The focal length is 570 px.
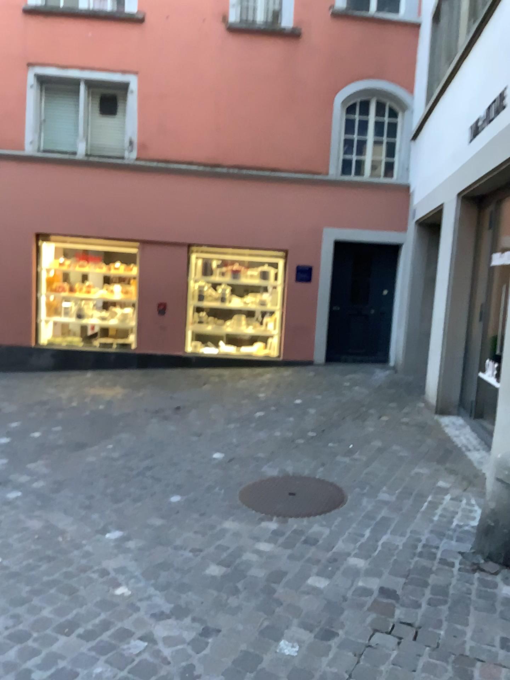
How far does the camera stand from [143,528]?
3299mm

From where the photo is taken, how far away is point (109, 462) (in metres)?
4.52

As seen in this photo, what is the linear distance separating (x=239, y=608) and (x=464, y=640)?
3.04ft

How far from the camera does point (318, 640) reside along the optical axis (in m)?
2.25

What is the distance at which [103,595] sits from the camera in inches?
100

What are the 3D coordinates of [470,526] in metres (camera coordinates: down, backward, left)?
(1.14, -3.35, -1.27)

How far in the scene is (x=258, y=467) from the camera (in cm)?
443

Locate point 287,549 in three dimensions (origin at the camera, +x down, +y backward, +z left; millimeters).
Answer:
(1160, -3031, -176)

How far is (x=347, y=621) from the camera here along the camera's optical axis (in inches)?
93.4

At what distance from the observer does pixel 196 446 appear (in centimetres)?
498

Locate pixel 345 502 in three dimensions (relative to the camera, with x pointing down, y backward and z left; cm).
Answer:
(111, -370, -60)

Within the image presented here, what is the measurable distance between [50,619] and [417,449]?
11.3 feet

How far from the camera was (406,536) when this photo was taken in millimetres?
3188

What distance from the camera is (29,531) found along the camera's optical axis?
10.7ft
